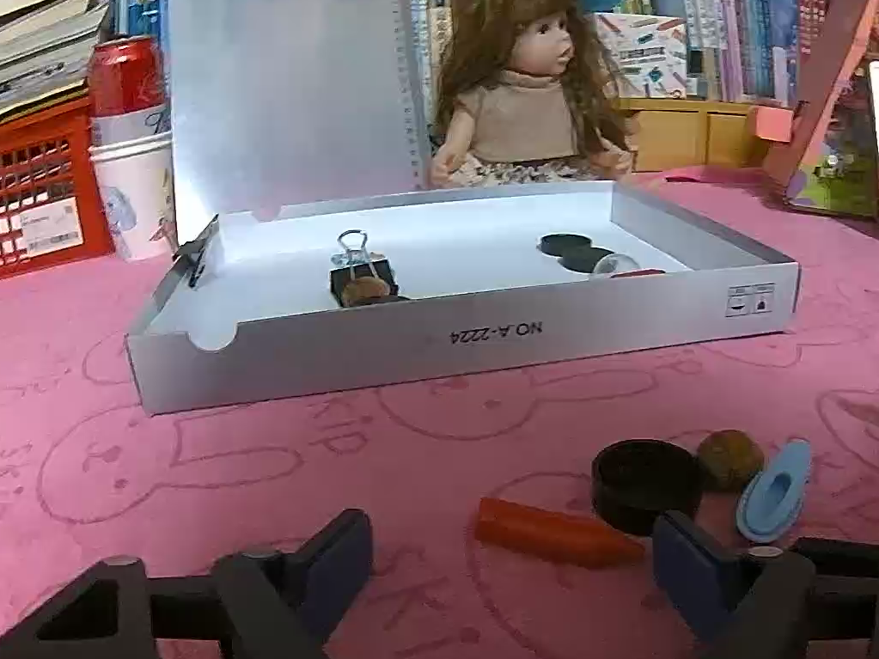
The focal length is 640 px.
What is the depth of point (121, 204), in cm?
43.4
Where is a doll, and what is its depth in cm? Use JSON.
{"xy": [523, 106], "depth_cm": 54.1}
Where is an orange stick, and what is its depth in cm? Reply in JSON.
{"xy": [552, 536], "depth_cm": 16.5}
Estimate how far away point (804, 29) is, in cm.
72.7
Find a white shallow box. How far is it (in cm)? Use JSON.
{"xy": [261, 326], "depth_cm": 22.8}
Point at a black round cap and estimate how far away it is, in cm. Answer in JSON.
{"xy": [638, 478], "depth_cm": 18.2}
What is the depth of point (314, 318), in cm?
23.3
